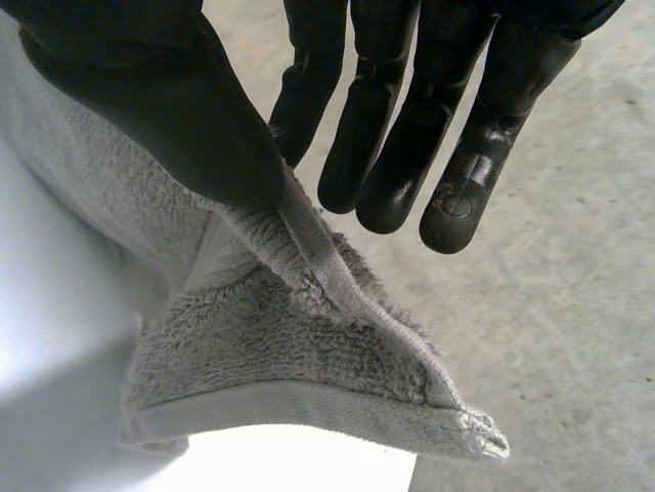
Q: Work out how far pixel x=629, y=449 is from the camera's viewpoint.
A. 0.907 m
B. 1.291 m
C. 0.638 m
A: C
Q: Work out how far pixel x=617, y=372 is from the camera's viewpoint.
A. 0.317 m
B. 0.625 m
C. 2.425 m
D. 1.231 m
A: B
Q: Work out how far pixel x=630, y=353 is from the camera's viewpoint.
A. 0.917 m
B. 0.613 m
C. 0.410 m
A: B
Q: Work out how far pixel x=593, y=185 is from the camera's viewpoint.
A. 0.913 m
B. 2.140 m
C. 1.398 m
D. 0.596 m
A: D
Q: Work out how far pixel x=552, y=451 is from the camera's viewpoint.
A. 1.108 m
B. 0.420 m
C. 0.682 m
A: C
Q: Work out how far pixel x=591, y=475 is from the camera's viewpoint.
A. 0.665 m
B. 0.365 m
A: A
